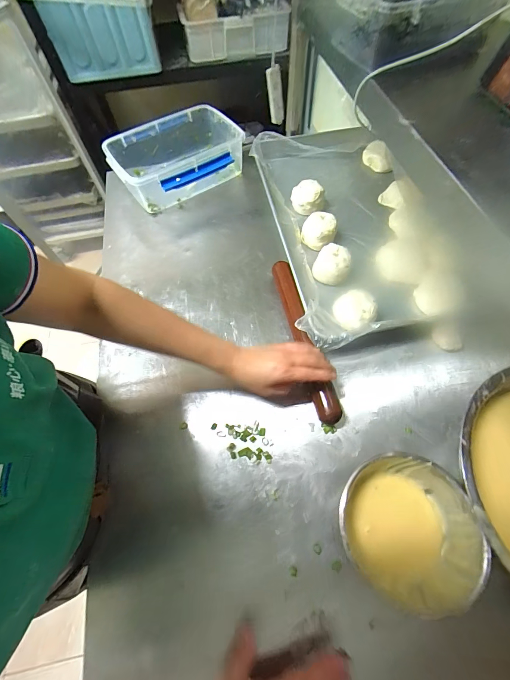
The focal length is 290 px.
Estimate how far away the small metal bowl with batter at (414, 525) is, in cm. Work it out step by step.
Edges: (417, 455), (417, 615)
Real size ≈ 20.7 cm
Size in pixels = 615 - 455 = 160 px
Depth = focal length · real size / size in pixels = 290 · 20.7 / 160 = 37.5 cm
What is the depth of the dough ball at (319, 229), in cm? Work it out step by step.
Edges: (318, 211), (318, 251)
Real size ≈ 8.8 cm
Size in pixels = 251 - 211 = 40 px
Depth = focal length · real size / size in pixels = 290 · 8.8 / 40 = 63.8 cm
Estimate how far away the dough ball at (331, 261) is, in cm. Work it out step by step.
Edges: (342, 245), (323, 284)
Real size ≈ 8.7 cm
Size in pixels = √((342 - 323)² + (284 - 245)²) = 43 px
Depth = focal length · real size / size in pixels = 290 · 8.7 / 43 = 58.7 cm
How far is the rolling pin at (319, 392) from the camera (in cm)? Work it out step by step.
Edges: (276, 263), (334, 425)
Real size ≈ 31.4 cm
Size in pixels = √((334 - 276)² + (425 - 263)²) = 172 px
Depth = focal length · real size / size in pixels = 290 · 31.4 / 172 = 52.9 cm
